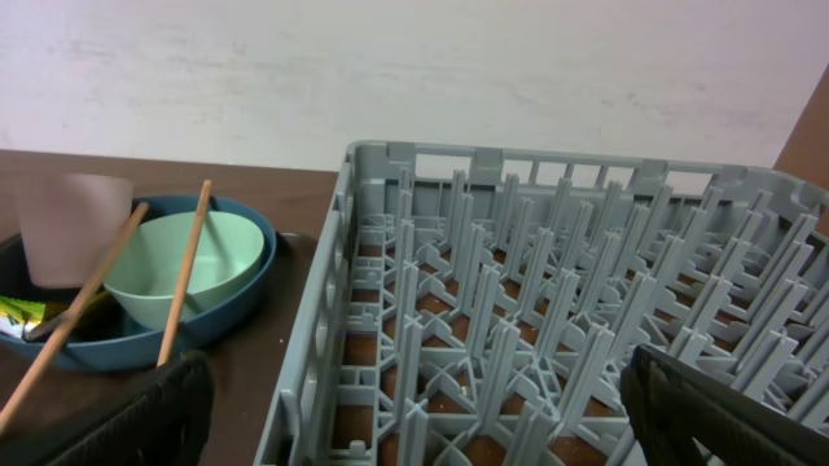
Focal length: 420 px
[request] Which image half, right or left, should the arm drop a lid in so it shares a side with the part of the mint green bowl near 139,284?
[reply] left
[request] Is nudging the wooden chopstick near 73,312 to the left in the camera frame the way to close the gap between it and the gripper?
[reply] no
